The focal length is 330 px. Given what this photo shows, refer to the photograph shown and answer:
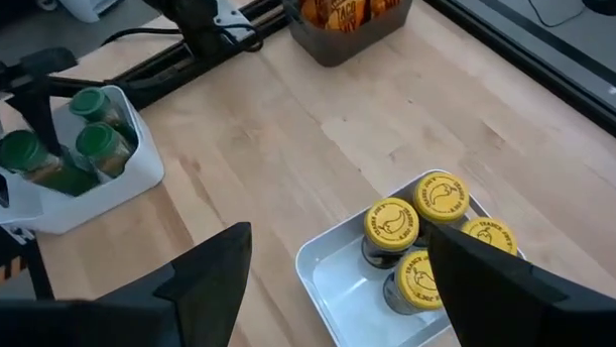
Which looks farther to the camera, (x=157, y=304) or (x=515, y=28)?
(x=515, y=28)

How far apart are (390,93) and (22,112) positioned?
455 mm

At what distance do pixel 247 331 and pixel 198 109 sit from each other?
13.41 inches

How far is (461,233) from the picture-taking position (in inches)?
3.71

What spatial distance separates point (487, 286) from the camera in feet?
0.246

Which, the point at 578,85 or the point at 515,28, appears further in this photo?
the point at 515,28

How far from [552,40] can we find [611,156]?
58.78 inches

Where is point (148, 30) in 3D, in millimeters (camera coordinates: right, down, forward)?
(-295, -264, 608)

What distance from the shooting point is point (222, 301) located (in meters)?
0.079

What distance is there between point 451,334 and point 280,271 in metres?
0.205

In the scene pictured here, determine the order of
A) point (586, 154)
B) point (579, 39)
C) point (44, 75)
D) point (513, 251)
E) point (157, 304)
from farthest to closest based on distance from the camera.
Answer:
point (579, 39)
point (586, 154)
point (44, 75)
point (513, 251)
point (157, 304)

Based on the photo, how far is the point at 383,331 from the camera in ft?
1.175

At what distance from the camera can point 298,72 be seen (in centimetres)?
54.0

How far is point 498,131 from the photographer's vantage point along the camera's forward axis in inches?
17.90

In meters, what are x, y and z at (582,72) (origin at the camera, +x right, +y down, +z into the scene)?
(1.228, -0.454, 1.454)

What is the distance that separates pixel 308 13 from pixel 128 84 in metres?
0.295

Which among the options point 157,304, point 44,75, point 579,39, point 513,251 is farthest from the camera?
point 579,39

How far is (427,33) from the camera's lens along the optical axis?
546 mm

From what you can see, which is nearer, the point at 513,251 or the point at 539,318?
the point at 539,318

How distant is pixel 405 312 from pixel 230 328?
30.9cm

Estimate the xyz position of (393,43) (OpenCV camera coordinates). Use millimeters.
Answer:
(142, -215, 545)

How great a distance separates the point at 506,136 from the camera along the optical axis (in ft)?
1.475

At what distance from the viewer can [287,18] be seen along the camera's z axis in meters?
0.547
